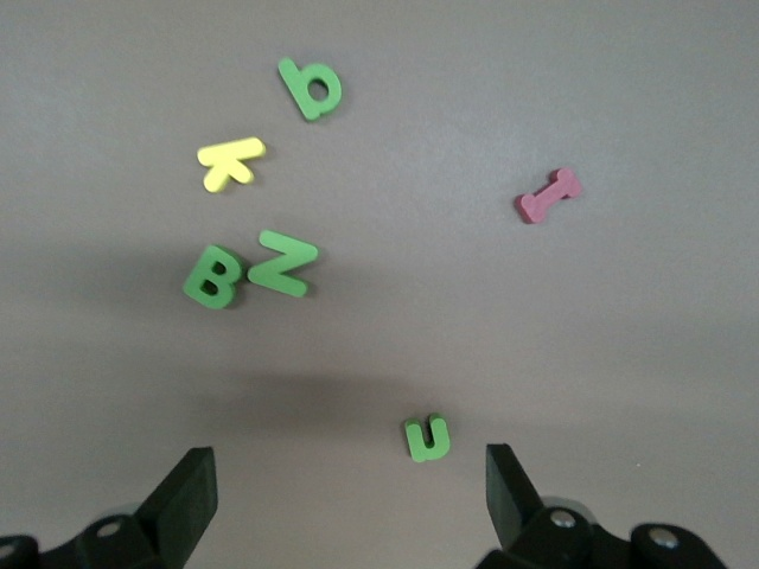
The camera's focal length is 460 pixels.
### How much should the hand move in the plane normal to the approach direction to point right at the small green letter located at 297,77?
3.1 cm left / 15.6 cm up

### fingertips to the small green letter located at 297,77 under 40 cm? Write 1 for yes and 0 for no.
1

